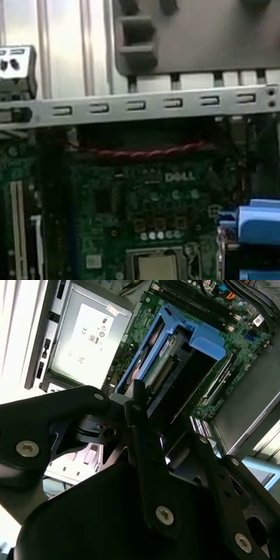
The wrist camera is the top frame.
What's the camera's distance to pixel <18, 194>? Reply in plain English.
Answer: Pixel <18, 194> appears at a camera distance of 47cm.
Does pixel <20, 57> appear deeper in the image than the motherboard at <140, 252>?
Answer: no
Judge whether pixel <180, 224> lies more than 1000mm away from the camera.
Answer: no
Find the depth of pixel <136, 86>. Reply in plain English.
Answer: In this image, the depth of pixel <136, 86> is roughly 50cm.
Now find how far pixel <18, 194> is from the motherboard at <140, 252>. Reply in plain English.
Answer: Measured in 3D, the distance from the motherboard at <140, 252> to pixel <18, 194> is 12cm.
